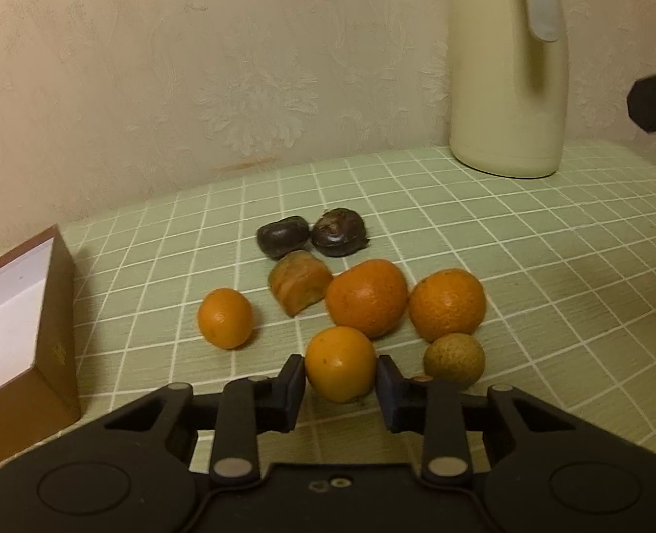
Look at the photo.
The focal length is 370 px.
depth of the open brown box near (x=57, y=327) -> 0.189 m
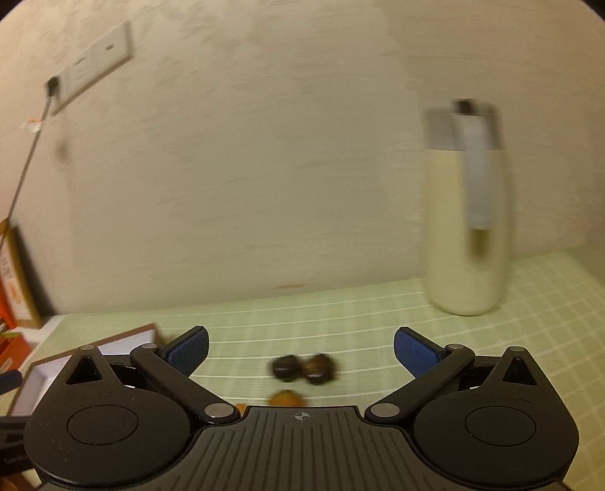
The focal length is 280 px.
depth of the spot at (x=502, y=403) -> 0.050 m
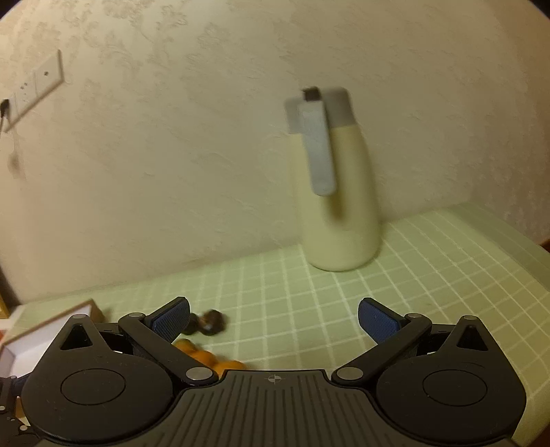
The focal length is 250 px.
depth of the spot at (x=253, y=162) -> 0.449 m
